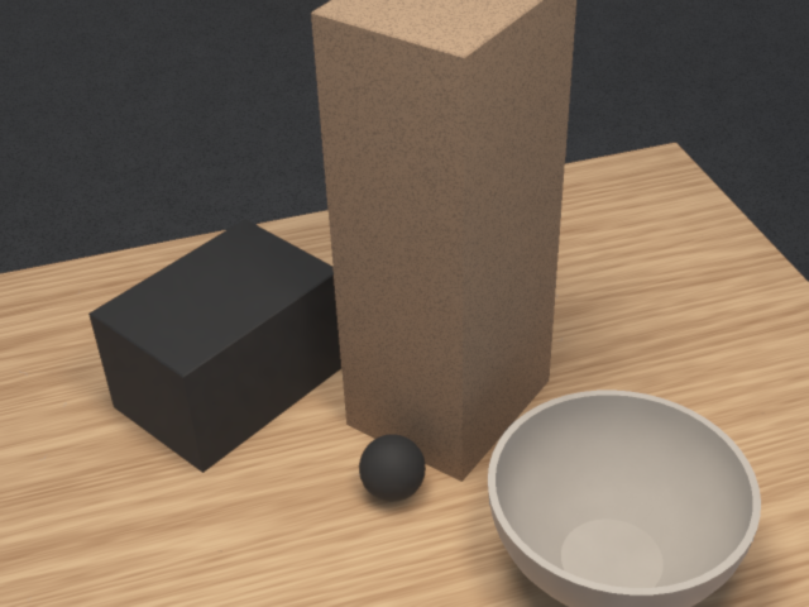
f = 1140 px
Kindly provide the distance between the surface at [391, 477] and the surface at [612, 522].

~4.7in

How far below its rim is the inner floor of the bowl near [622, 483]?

~2.3in

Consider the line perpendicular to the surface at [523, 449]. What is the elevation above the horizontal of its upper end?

~16°

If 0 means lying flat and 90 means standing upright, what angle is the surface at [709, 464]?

~71°

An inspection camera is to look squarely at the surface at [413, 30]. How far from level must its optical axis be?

~90°

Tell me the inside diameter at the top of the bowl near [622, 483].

~4.8in

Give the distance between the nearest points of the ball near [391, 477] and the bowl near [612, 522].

~1.9in

